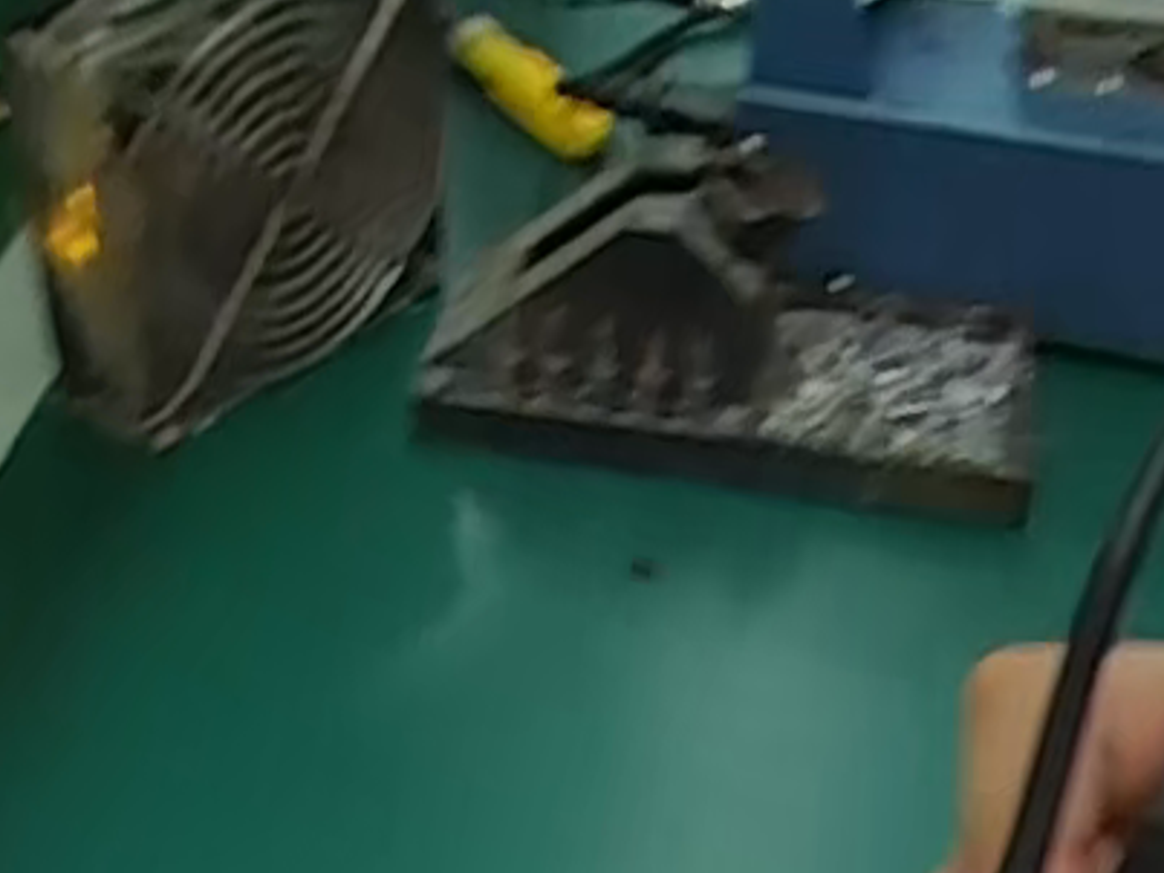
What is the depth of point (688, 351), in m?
0.428
